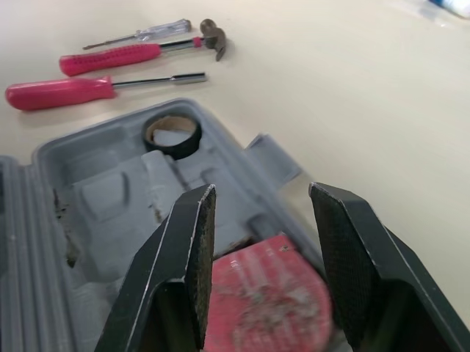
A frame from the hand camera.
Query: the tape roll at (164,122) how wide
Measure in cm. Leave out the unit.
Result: 4.4
